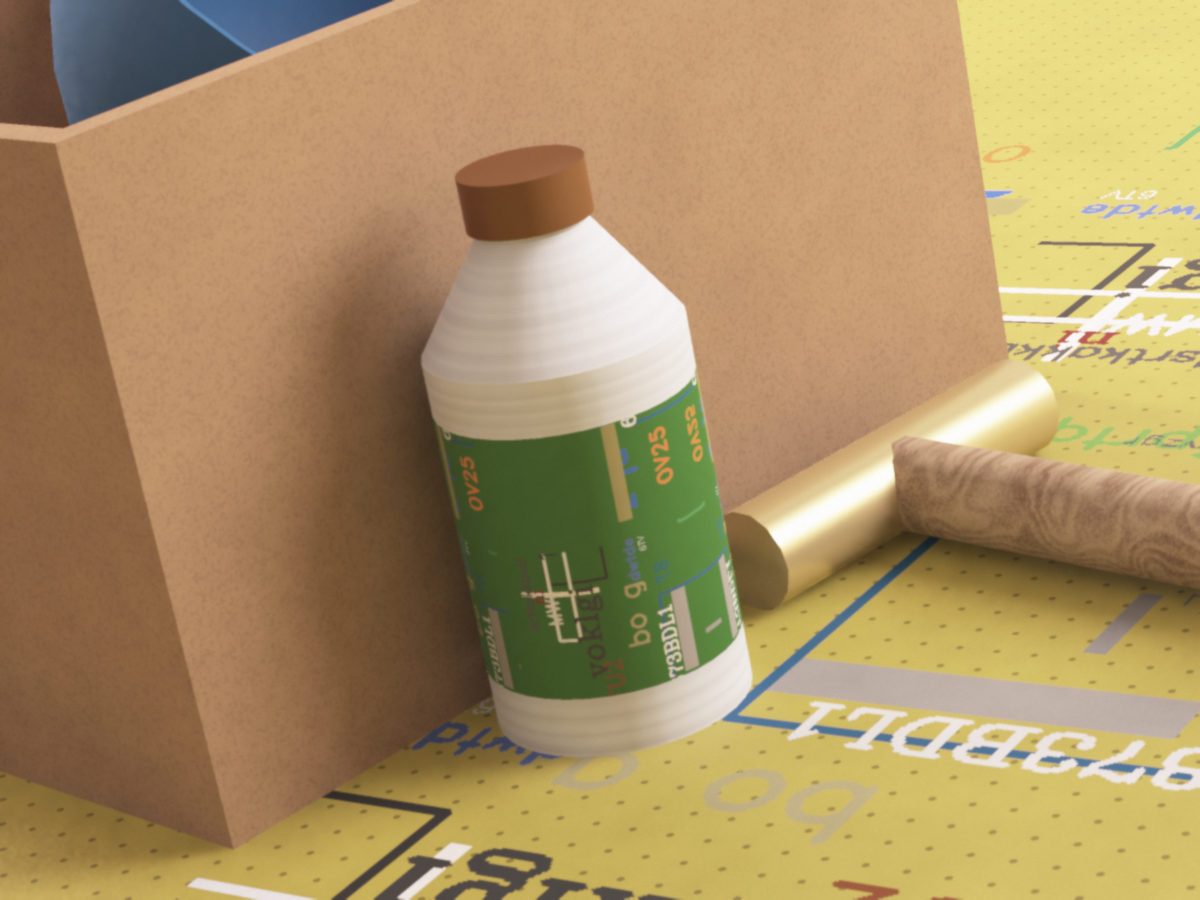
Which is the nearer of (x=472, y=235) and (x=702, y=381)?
(x=472, y=235)

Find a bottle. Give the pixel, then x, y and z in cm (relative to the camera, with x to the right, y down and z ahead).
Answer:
(580,473), at (-0.4, 0.5, 69.7)

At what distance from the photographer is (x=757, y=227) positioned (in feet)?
2.67

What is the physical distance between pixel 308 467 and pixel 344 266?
47mm

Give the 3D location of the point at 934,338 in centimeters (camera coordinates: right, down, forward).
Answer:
(9.4, -3.1, 87.3)

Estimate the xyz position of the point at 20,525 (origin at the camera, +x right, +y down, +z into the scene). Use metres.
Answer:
(-0.135, 0.018, 0.723)

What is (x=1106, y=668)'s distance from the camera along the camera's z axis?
2.352 ft

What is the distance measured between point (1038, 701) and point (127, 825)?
216 millimetres

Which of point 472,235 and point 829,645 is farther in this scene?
point 829,645

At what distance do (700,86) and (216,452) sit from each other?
0.576 feet

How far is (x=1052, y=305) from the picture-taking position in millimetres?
959

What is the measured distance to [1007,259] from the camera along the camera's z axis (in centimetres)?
100.9

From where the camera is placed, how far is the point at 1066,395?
88.5 centimetres

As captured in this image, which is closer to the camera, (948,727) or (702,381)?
(948,727)

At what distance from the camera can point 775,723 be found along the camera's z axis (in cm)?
72.2

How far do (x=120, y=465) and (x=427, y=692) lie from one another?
0.11 meters

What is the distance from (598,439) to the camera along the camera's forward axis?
695 mm

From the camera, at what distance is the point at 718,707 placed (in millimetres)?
728
